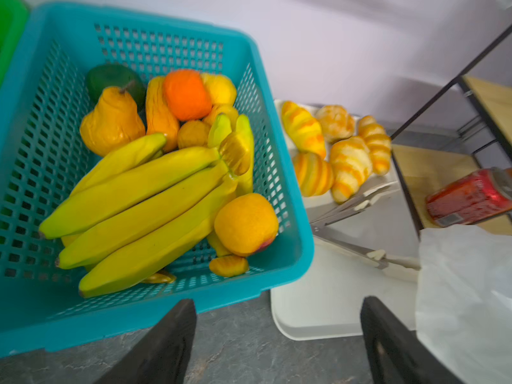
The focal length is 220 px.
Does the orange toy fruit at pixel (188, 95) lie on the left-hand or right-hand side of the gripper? Left, that's it.
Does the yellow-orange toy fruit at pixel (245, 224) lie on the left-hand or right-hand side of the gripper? Left, that's it.
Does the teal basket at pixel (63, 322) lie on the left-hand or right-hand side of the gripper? Left, that's it.
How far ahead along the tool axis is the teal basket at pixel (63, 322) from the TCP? I'd say 3.0 centimeters.
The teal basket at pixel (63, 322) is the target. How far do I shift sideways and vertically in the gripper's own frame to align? The gripper should go 13.7 centimeters left and 4.9 centimeters down.
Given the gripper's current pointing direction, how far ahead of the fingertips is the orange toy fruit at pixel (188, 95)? 25.3 centimeters ahead.
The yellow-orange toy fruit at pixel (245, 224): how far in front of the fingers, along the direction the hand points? 11.6 centimeters in the pointing direction.
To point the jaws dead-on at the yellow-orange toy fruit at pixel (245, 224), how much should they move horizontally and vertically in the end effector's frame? Shift 2.6 centimeters left and 3.8 centimeters down.
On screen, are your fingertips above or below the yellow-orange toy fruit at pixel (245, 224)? The fingertips appear below the yellow-orange toy fruit at pixel (245, 224) in the photo.
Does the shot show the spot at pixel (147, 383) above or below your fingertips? In the shot, the spot at pixel (147, 383) is below the fingertips.
